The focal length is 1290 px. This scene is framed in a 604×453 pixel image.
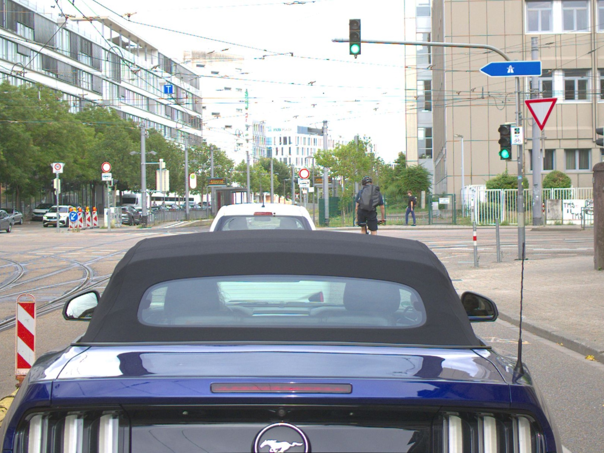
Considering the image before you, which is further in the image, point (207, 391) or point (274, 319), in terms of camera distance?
point (274, 319)

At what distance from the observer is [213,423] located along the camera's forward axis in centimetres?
364

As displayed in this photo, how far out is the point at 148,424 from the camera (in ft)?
11.5

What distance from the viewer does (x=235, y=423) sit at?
3665mm

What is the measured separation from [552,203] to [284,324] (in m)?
63.9

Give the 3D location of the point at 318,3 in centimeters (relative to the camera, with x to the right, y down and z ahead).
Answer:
(36, -468, 2733)

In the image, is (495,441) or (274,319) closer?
(495,441)

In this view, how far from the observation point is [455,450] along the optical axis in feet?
11.9

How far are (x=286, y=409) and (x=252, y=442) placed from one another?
0.44 feet

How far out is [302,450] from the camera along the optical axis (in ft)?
11.7

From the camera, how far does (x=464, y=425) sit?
3.67 m

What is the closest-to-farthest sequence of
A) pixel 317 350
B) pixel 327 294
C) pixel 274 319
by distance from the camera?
1. pixel 317 350
2. pixel 327 294
3. pixel 274 319

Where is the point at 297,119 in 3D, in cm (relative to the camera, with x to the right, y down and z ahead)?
(-25, -581, 7040)

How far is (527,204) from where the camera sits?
73.7 m

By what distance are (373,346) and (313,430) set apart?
0.71m

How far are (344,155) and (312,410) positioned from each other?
73.5 meters

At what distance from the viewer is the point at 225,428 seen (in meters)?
3.66

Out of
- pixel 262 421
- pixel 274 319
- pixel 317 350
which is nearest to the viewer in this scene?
pixel 262 421

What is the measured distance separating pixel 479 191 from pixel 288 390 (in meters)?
76.4

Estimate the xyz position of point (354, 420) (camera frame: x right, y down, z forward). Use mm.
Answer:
(146, 535, 3585)

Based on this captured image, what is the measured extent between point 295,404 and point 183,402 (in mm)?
317

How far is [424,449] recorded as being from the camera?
12.2 feet

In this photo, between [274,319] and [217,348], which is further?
[274,319]
